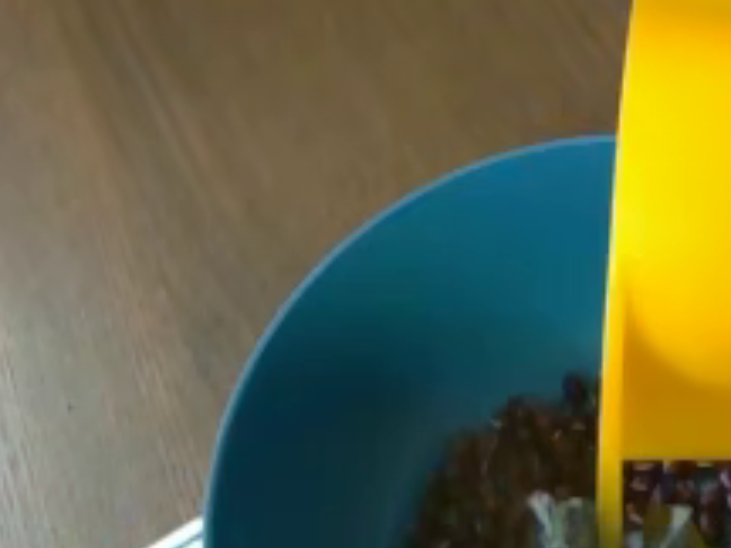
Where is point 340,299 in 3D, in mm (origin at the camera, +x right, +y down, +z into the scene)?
(-5, 6, 279)

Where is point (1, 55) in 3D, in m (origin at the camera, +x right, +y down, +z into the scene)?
(-0.150, -0.094, 0.507)

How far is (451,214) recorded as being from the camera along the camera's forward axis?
283 millimetres

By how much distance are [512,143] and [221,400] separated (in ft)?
0.448

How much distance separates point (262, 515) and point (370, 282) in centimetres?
6.0

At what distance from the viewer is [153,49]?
489mm

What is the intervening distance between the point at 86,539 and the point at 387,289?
0.464ft

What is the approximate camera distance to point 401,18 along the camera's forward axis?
46.6 cm

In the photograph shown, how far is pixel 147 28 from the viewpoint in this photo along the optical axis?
49.7cm

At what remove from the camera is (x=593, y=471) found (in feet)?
0.935

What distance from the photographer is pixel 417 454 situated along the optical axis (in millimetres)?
302

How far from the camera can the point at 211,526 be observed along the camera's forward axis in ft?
0.807

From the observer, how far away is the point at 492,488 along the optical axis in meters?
0.296

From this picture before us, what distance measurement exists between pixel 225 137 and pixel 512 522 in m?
0.220

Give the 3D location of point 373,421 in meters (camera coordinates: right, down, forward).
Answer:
(0.004, 0.037, 0.293)

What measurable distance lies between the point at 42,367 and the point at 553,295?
19.0 cm

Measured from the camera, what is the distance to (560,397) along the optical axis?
1.011ft
